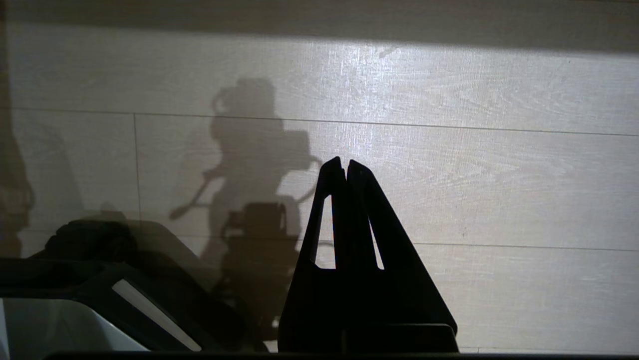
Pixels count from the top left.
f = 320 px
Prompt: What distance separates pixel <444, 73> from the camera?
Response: I'd say 0.500 metres.

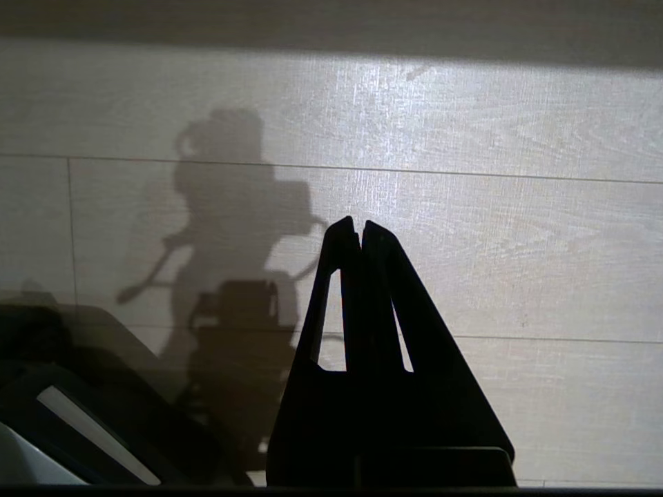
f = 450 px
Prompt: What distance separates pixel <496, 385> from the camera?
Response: I'd say 0.570 metres.

